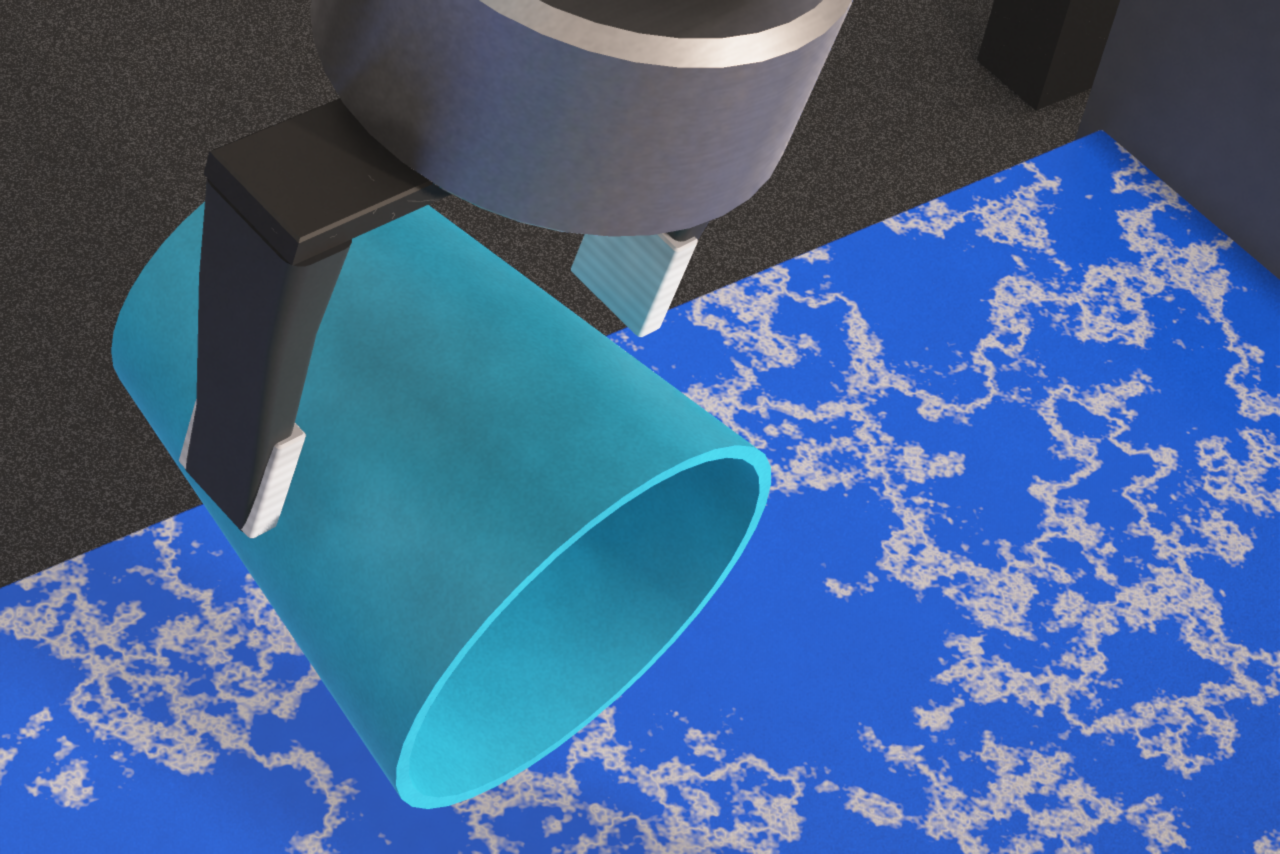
Question: 90 centimetres — is the cup at (x=465, y=500) closer than that to the camera? True or false?
Answer: true

Question: 30 centimetres — is point (x=611, y=396) closer than that to the camera? True or false?
Answer: false

Question: 64 centimetres — is point (x=729, y=26) closer than that to the camera? True or false?
Answer: true

Question: 550 centimetres — is point (x=802, y=137) closer than that to the camera? True or false?
Answer: true

Question: 300 centimetres — is point (x=1050, y=83) closer than that to the camera? True or false?
Answer: true

